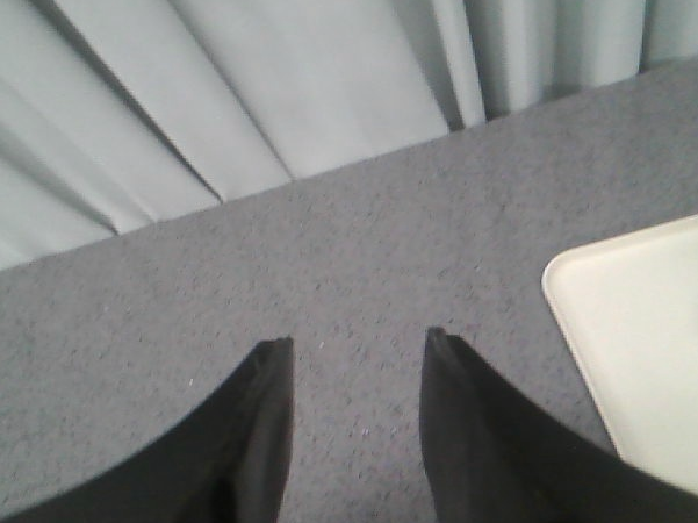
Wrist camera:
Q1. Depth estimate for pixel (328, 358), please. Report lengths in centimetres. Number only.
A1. 52.2

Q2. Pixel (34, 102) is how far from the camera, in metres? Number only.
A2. 0.530

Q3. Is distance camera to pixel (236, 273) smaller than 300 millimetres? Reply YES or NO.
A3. NO.

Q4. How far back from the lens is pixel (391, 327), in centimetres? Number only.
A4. 52.1

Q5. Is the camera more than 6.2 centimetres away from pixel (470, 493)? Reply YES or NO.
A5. YES.

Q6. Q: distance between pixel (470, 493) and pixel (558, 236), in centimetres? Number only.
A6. 47.1

